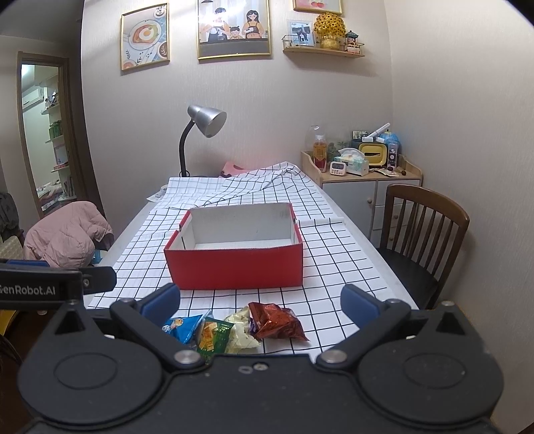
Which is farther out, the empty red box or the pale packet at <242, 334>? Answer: empty red box
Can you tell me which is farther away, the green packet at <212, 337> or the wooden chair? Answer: wooden chair
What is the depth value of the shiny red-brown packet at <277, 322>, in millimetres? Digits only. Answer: 361
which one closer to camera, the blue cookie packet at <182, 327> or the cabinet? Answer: blue cookie packet
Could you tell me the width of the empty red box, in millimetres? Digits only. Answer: 274
